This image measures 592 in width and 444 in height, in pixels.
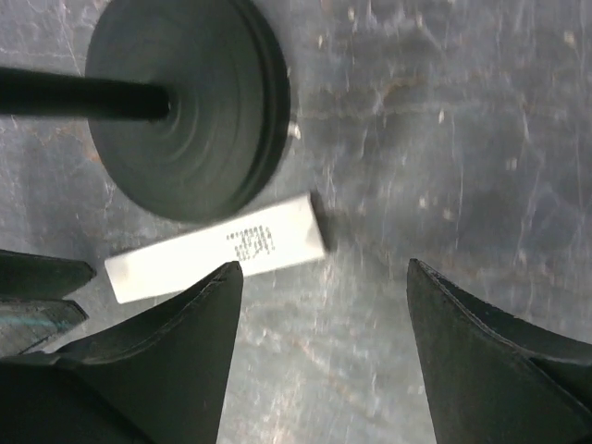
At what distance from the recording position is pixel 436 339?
10.7cm

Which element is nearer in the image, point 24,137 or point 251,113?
point 251,113

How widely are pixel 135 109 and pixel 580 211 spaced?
173 mm

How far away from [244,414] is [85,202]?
161 millimetres

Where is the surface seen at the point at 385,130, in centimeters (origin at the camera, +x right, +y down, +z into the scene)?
(3.5, -3.6, 15.5)

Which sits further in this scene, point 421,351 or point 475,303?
point 421,351

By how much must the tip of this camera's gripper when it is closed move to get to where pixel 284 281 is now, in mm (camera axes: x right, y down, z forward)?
(-16, 11, 45)

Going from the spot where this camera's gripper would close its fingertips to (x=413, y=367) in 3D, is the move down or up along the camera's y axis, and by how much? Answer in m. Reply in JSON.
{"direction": "down", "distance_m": 0.045}

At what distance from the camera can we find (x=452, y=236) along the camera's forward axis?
0.150 metres

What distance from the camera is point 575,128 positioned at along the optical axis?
12.3 cm

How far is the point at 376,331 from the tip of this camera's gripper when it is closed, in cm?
4.7

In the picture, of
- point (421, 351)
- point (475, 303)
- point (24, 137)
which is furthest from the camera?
point (24, 137)

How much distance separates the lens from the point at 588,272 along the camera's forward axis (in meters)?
0.129

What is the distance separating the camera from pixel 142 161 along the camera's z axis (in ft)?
0.656

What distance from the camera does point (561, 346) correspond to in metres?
0.066

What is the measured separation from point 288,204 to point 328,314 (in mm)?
54

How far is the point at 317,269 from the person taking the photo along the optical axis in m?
0.183

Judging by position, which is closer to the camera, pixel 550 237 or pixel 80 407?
pixel 80 407

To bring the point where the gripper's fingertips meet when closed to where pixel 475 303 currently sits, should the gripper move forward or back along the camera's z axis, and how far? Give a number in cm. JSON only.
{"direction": "back", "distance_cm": 5.3}

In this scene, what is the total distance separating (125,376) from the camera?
0.066 meters

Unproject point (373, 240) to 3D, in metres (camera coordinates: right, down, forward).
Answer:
(0.033, 0.008, 0.167)

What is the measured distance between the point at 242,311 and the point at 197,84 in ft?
0.368

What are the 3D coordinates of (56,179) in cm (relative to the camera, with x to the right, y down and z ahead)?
(-15.3, -2.7, 26.8)

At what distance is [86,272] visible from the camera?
0.859 feet

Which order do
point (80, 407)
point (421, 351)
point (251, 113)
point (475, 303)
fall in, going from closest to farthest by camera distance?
point (80, 407) → point (475, 303) → point (421, 351) → point (251, 113)

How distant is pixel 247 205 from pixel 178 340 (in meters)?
0.109
